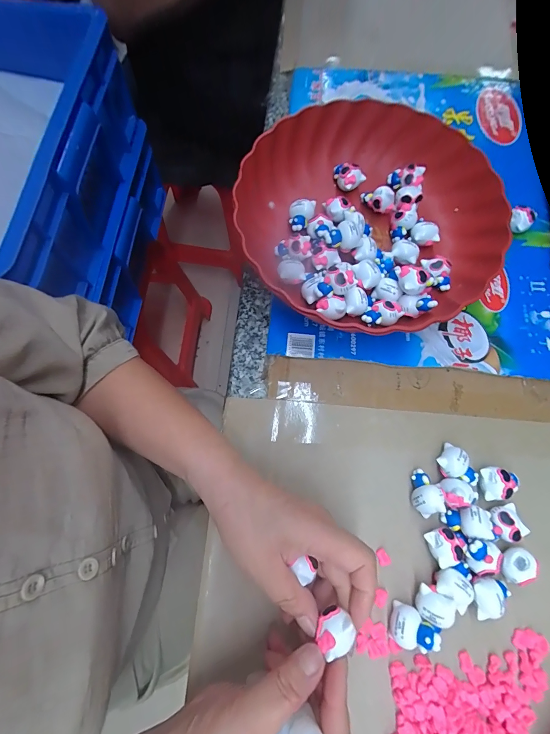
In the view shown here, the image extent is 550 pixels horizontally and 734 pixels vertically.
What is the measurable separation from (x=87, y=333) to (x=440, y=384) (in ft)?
1.02

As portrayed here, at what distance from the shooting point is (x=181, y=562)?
39.2 centimetres

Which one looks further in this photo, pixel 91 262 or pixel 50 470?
pixel 91 262

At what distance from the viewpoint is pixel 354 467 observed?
0.924 ft

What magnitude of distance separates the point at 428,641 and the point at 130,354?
0.31 m

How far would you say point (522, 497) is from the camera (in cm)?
28.8

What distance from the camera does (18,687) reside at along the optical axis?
0.16 metres

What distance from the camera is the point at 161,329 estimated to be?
1069 mm

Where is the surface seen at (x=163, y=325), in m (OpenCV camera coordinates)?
(-0.361, -0.136, 1.066)

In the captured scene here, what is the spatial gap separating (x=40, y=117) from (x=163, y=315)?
1.936ft

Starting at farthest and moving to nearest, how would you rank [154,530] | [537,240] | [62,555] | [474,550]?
[537,240], [154,530], [474,550], [62,555]

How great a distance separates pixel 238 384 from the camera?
31.0 centimetres

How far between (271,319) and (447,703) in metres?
0.32

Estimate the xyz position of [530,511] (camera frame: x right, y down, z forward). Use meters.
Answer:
(0.221, 0.125, 0.284)

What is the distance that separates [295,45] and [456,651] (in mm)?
679

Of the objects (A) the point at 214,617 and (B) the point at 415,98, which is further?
(B) the point at 415,98

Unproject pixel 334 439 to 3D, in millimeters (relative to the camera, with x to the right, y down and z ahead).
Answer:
(52, 64, 289)

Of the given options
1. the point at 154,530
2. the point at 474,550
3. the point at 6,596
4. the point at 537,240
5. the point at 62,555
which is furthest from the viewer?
the point at 537,240

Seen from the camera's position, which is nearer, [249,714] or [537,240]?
[249,714]

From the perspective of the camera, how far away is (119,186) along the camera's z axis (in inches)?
19.94

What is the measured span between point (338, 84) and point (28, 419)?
0.51 meters

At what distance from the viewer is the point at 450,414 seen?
29.9 cm

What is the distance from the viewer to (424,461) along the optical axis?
283 mm
